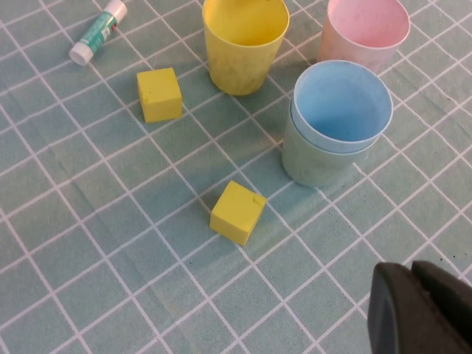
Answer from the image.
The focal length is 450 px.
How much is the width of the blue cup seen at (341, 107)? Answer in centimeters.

7.7 cm

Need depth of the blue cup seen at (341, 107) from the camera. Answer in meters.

0.394 m

